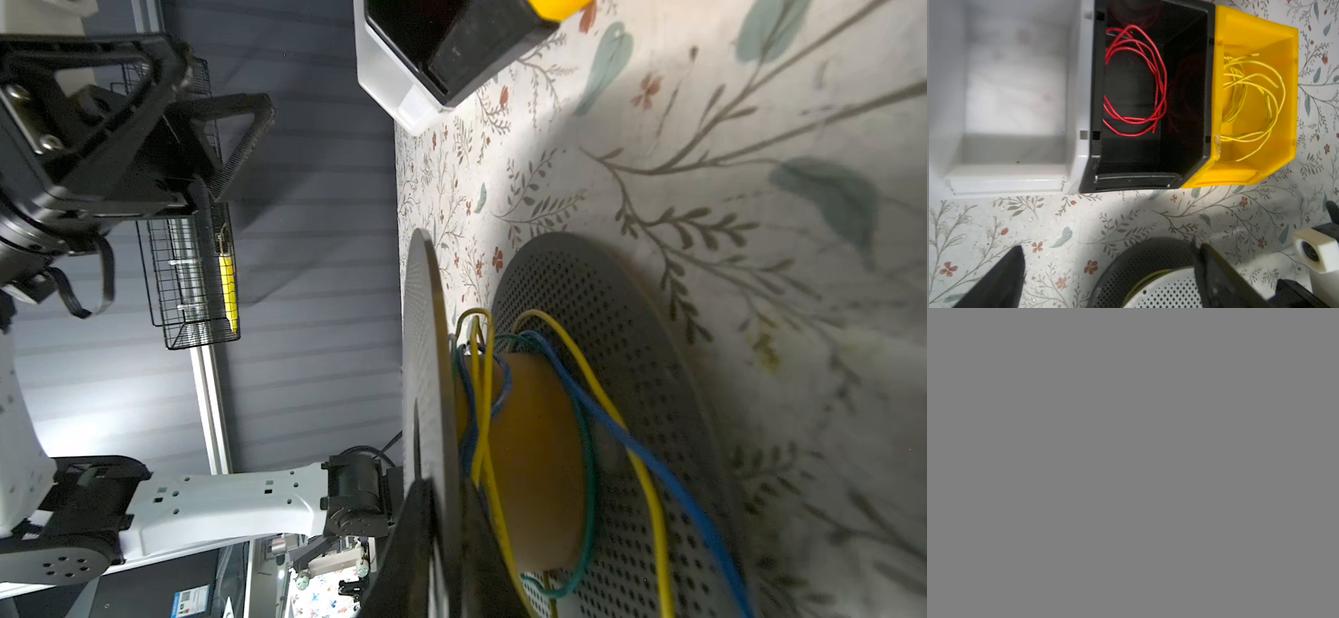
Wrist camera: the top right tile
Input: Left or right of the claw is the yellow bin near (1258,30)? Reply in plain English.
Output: To center on the yellow bin near (1258,30), the arm must translate right.
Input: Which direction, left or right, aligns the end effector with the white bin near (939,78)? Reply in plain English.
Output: To grasp the white bin near (939,78), the jaws have to slide left.
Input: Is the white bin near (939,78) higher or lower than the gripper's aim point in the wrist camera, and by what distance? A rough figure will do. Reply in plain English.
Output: Relative to where the jaws point in the wrist view, the white bin near (939,78) is 54 millimetres up.
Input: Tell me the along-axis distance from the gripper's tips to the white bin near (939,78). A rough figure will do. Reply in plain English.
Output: The forward offset of the white bin near (939,78) from the gripper's fingertips along the approach axis is 94 millimetres.
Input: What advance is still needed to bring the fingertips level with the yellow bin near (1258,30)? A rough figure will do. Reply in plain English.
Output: To be level with the yellow bin near (1258,30), the gripper must still advance 190 millimetres.
